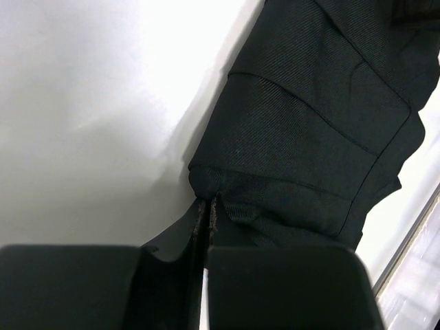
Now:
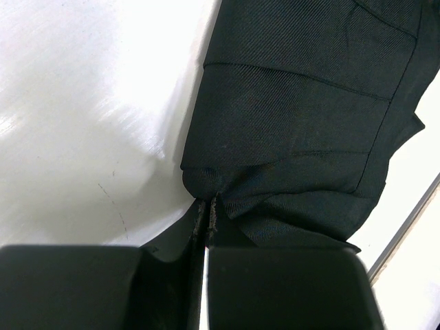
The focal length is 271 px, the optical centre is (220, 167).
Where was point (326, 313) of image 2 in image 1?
on the gripper
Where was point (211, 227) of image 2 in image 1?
on the gripper
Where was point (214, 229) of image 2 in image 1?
on the gripper
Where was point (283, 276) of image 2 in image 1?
on the gripper
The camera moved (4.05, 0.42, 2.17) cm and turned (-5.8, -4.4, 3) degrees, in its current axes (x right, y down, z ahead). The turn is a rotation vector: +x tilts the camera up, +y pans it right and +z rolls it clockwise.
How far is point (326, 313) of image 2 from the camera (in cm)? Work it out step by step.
In image 1: it moves with the camera, so can't triangulate
Estimated depth ≈ 2.9 cm
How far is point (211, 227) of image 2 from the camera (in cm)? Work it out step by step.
In image 1: it moves with the camera, so can't triangulate
Estimated depth ≈ 9.7 cm
